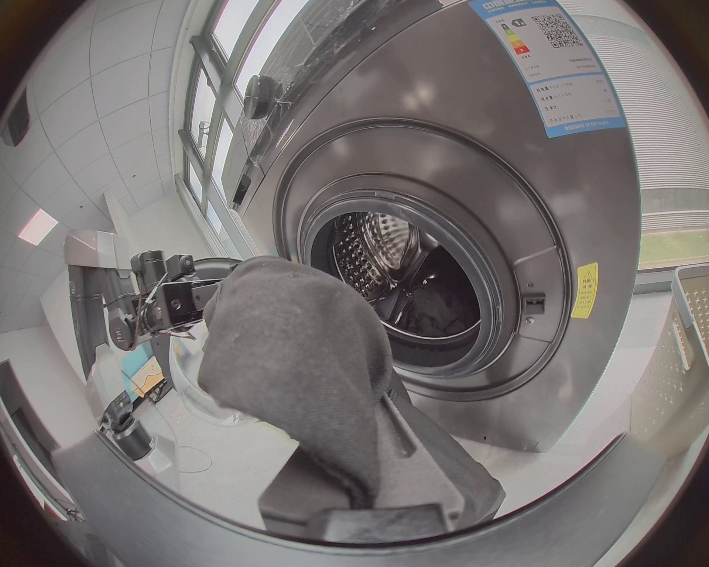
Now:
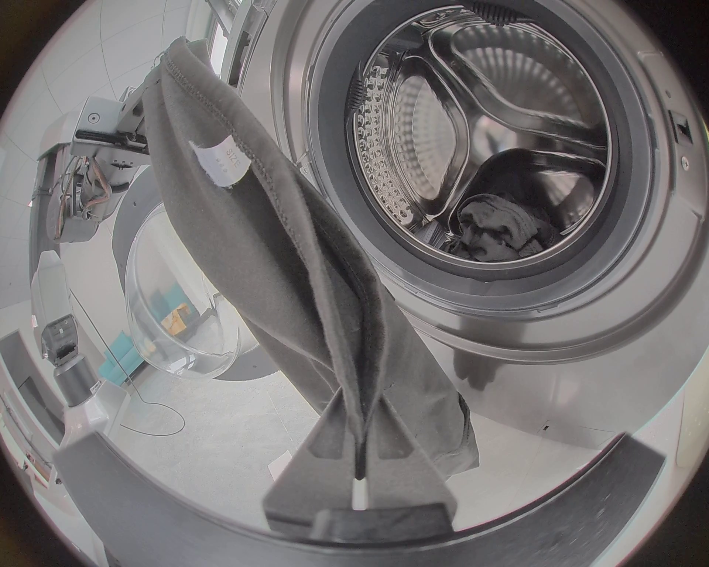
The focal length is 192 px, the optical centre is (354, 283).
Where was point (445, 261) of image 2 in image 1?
[402, 337]
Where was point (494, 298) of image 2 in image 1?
[422, 366]
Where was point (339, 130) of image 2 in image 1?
[324, 260]
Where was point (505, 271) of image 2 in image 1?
[434, 345]
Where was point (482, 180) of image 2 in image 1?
[431, 261]
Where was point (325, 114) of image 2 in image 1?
[315, 258]
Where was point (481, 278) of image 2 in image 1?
[420, 349]
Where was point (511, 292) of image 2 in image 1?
[432, 363]
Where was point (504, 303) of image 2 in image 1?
[427, 370]
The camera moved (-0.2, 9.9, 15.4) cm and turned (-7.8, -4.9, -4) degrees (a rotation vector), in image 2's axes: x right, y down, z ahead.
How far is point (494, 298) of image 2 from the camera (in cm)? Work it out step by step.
Same point in image 1: (422, 366)
Lens distortion: too large to triangulate
Depth ≈ 16.8 cm
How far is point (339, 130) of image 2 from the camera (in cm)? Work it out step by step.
Same point in image 1: (324, 260)
Lens distortion: too large to triangulate
Depth ≈ 20.6 cm
